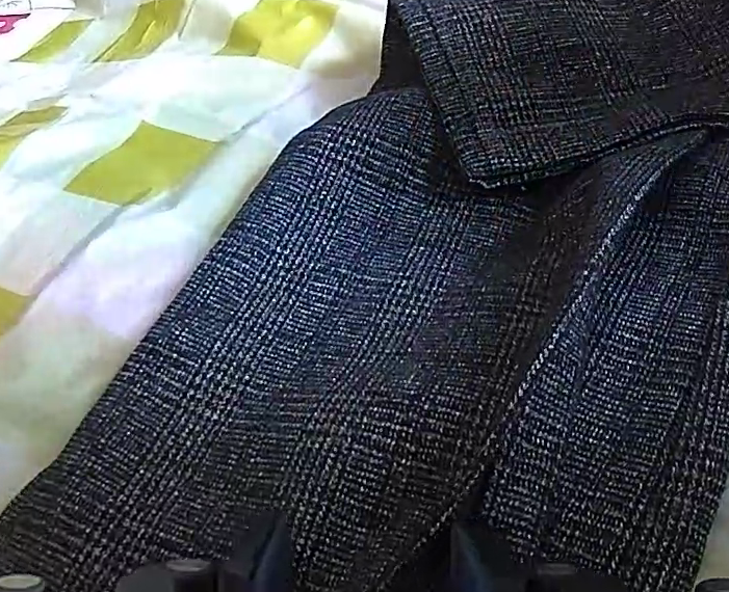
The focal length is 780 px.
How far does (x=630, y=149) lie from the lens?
0.252 meters

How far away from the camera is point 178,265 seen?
0.881ft

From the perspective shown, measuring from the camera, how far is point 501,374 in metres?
0.195

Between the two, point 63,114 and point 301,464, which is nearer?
point 301,464

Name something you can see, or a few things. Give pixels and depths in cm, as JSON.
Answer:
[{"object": "pants", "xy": [413, 335], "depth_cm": 22.0}]

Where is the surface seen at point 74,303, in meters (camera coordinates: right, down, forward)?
(-0.103, 0.002, 0.264)

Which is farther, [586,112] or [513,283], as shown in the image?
[586,112]

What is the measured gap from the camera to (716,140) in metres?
0.254

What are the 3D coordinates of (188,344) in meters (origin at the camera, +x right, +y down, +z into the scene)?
(-0.053, 0.014, 0.230)

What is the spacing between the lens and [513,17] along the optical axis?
291 millimetres

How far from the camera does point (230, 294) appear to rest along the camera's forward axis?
0.240 m

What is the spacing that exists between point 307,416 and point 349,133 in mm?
119

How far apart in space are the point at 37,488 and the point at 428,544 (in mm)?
113

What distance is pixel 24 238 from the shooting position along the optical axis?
1.019ft

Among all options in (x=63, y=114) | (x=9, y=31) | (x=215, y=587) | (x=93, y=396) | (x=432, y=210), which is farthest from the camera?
(x=9, y=31)

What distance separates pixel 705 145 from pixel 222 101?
218mm

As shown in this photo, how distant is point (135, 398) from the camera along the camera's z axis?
21.8 centimetres

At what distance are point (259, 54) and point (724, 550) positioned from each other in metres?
0.311
